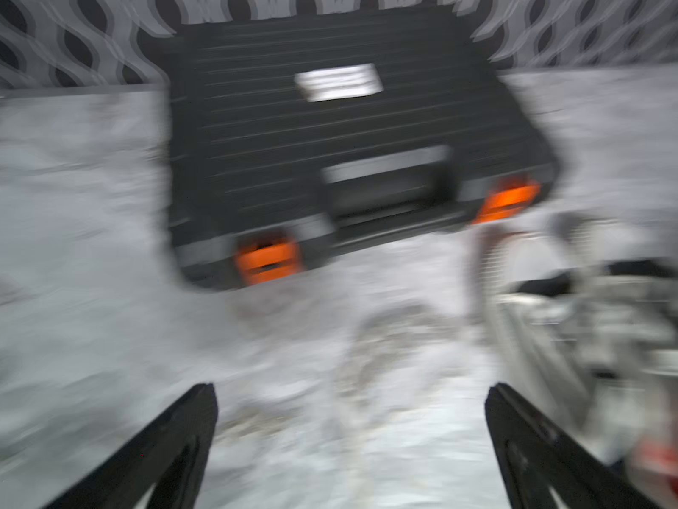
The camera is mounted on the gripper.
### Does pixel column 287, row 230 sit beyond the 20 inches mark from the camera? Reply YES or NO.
NO

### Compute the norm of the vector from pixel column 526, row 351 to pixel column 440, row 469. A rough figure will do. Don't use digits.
four inches

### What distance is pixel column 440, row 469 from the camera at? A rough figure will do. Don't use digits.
nine inches

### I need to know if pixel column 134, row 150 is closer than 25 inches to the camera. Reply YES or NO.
YES

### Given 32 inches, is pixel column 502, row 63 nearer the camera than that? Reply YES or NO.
YES

